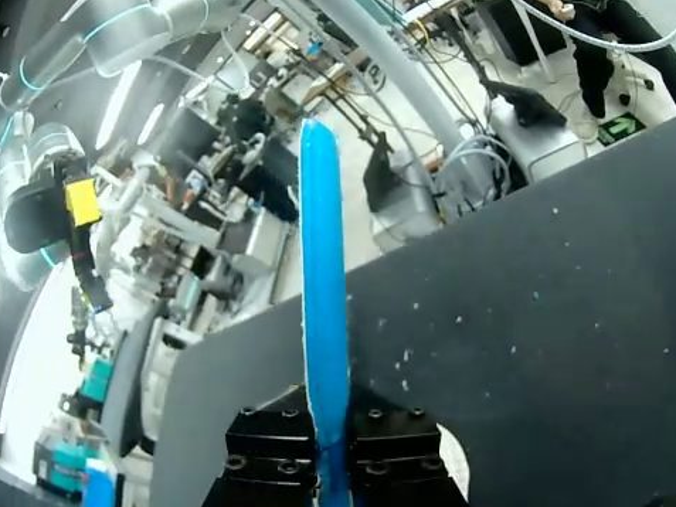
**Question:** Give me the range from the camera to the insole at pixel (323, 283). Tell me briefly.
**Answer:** The depth of the insole at pixel (323, 283) is 83 millimetres.

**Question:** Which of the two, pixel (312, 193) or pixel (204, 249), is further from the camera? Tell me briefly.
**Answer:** Ranking pixel (312, 193) and pixel (204, 249) by depth, the farther comes out as pixel (204, 249).

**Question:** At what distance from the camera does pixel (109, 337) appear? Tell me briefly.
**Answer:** The z-distance from the camera to pixel (109, 337) is 2476 millimetres.

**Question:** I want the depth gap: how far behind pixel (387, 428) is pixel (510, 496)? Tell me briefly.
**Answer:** Pixel (510, 496) is more remote from the camera than pixel (387, 428) by 22 millimetres.

